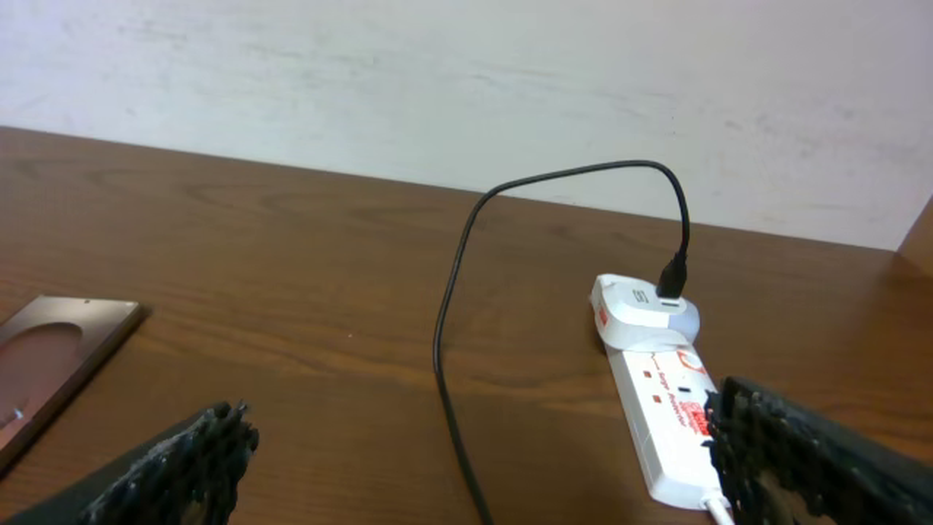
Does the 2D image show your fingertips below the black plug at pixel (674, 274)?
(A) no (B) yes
(B) yes
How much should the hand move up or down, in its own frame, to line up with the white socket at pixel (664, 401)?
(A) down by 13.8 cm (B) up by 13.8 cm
(A) down by 13.8 cm
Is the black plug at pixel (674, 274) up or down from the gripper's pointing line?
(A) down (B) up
(A) down
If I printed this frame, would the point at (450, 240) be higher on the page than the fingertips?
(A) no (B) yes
(B) yes
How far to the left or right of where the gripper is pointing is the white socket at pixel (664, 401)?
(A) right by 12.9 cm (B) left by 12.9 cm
(A) right by 12.9 cm
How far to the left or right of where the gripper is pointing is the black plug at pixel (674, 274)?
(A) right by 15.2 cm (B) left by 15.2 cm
(A) right by 15.2 cm
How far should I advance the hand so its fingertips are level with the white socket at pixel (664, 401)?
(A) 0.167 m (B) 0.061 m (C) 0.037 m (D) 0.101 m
(A) 0.167 m
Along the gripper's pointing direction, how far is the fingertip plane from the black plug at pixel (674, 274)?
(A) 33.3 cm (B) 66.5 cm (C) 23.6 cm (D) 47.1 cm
(C) 23.6 cm
